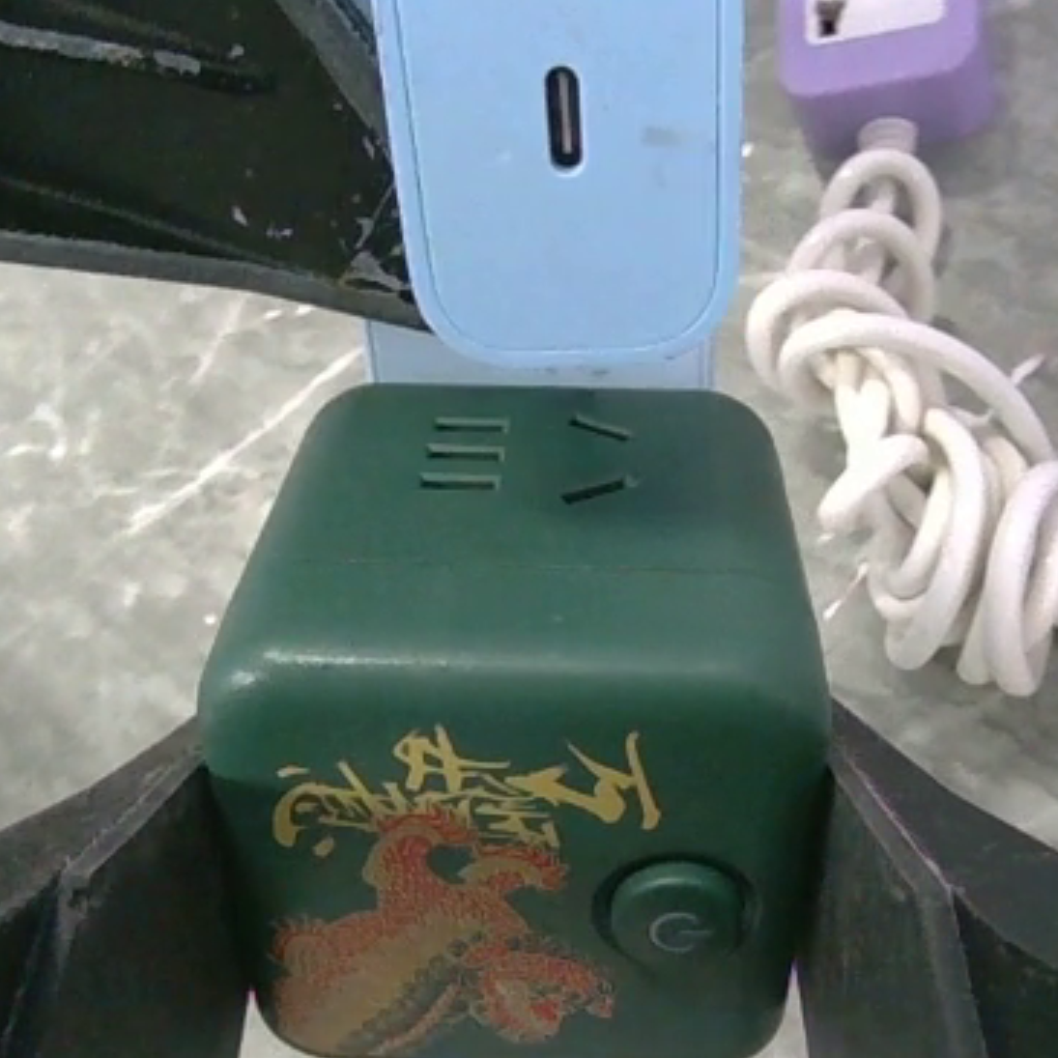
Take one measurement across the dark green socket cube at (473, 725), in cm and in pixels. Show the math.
Real size ≈ 5.4 cm
Edges: (200, 720), (826, 733)
Size in the image = sqrt((826 - 200)^2 + (733 - 720)^2) = 626 px
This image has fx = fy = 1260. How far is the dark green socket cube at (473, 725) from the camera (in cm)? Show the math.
Depth = focal length * real size / size in the image = 1260 * 5.4 / 626 = 10.9 cm
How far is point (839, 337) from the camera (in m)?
0.275
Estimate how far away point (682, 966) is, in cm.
11.7
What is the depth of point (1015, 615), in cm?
25.2
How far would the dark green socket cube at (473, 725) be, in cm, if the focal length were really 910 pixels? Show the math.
Depth = focal length * real size / size in the image = 910 * 5.4 / 626 = 7.8 cm
